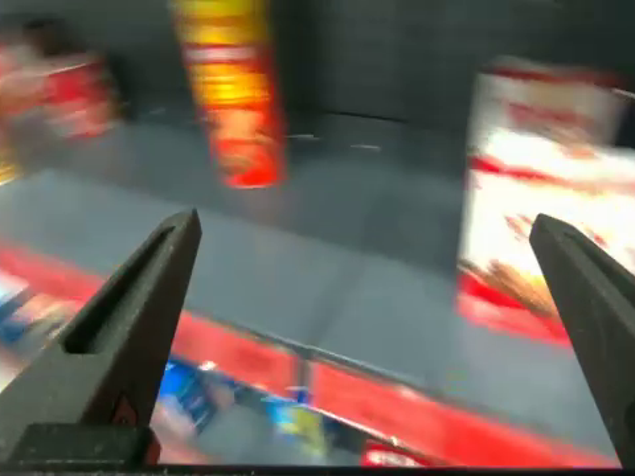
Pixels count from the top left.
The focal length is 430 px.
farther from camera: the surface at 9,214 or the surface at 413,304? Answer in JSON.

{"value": "surface at 9,214"}

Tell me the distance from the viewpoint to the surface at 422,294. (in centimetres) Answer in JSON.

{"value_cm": 38.0}

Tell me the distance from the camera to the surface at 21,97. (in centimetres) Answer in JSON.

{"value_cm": 74.7}

